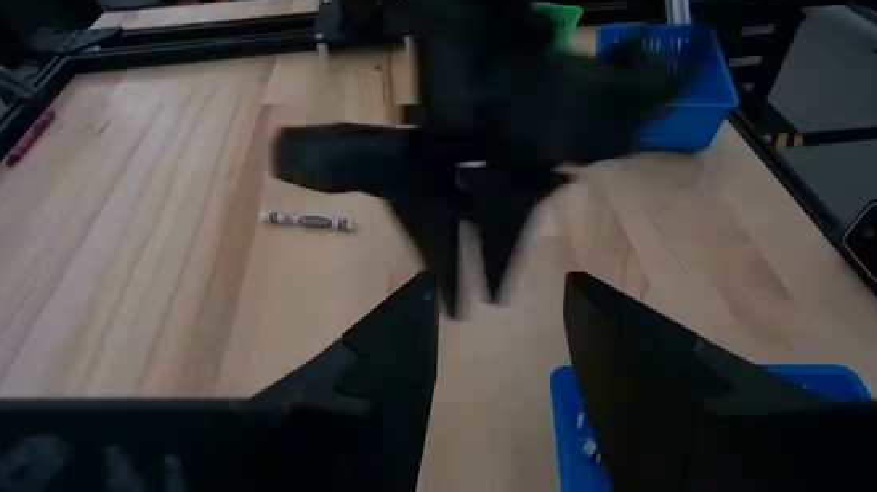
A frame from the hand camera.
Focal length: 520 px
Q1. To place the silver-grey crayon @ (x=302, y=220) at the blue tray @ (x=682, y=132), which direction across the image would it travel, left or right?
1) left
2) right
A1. 2)

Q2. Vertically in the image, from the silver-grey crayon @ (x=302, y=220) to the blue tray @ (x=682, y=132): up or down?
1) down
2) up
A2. 2)

